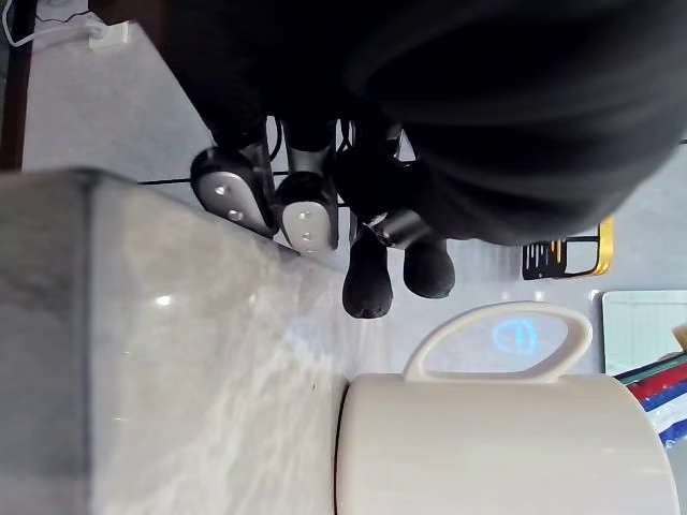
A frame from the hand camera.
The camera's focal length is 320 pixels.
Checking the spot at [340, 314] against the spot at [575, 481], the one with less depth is the spot at [575, 481].
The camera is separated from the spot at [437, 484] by 10.5 centimeters.
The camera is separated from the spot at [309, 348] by 10.0 centimeters.
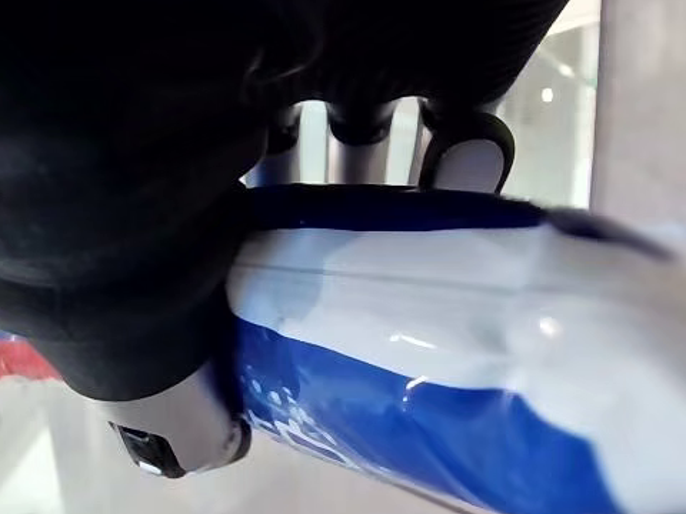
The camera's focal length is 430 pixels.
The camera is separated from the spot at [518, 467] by 5.5 centimeters.
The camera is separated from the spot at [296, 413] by 6.9 centimeters.
